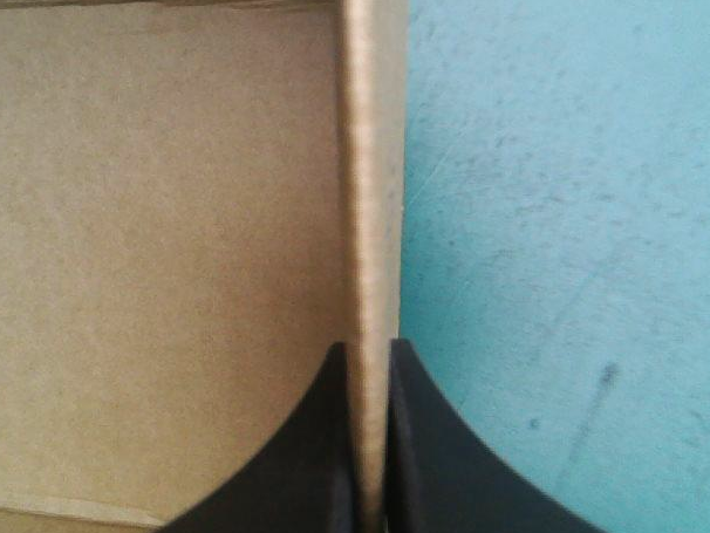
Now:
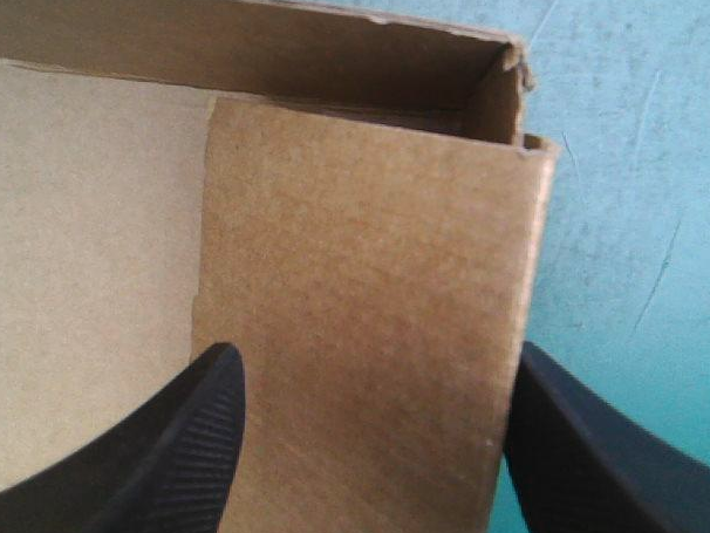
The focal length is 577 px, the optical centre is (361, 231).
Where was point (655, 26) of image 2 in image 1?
[470, 248]
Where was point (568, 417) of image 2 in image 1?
on the gripper
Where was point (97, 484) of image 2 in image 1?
on the gripper
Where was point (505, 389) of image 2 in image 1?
moved
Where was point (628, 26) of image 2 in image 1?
[450, 243]
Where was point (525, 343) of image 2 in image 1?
on the gripper
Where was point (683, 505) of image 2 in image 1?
on the gripper
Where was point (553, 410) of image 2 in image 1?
on the gripper
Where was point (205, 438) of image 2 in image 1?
on the gripper
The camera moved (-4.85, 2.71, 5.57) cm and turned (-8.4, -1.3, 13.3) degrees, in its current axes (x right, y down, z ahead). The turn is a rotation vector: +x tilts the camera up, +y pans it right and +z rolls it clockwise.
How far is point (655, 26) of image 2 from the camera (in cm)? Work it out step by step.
Same point in image 1: (470, 248)
Lens distortion: small
Corrected for the turn = (470, 248) rotated by (8.4, 1.3, -13.3) degrees = (476, 136)
Disparity in x = 476 - 655 = -179 px
Pixels from centre = 476 - 361 = 115 px
Depth = (focal length * move right - pixels from centre * move ahead) / disparity = (577 * (-4.85) - 115 * 5.57) / (-179) = (-2798.45 - 640.55) / (-179) = -3439 / (-179) = 19.2 cm
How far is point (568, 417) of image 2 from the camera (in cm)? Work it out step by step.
Same point in image 1: it moves with the camera, so can't triangulate
Estimated depth ≈ 8.8 cm
